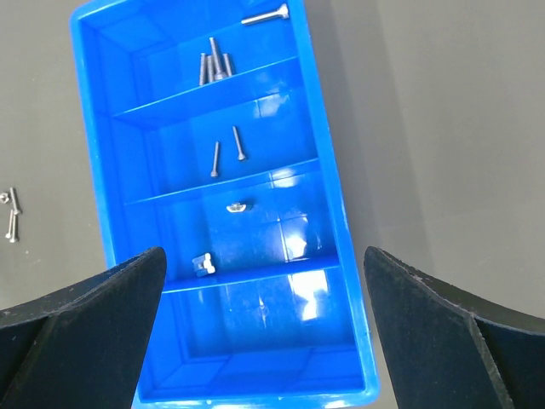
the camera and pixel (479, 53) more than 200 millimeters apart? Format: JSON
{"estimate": true}
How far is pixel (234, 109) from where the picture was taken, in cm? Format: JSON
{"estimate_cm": 33.2}
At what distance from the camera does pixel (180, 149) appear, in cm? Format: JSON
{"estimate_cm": 34.8}
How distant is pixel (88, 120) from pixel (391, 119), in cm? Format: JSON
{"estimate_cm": 26.4}
